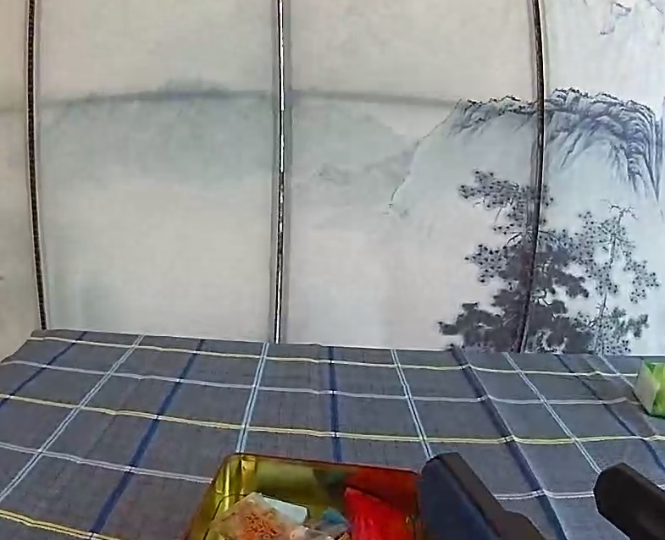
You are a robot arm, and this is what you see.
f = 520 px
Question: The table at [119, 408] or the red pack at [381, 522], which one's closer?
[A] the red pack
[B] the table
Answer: [A] the red pack

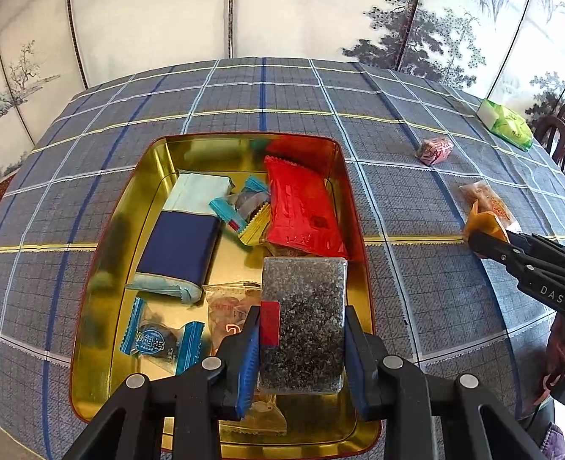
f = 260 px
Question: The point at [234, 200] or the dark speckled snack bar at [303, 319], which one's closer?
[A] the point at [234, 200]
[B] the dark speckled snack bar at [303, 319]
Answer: [B] the dark speckled snack bar at [303, 319]

